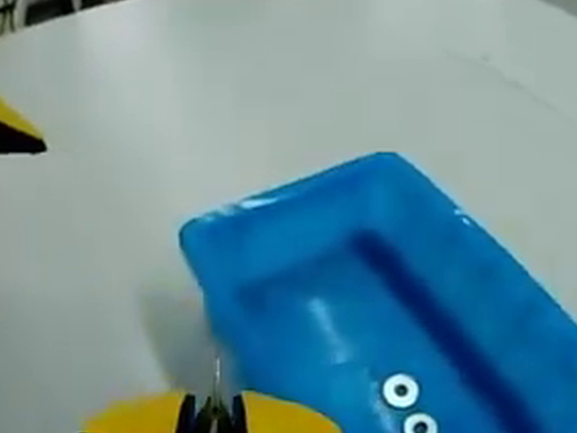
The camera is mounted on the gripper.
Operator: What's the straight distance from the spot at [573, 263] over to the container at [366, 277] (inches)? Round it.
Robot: 6 inches
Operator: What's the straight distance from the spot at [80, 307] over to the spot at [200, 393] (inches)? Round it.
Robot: 3 inches
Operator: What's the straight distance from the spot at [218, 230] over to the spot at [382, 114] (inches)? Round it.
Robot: 9 inches
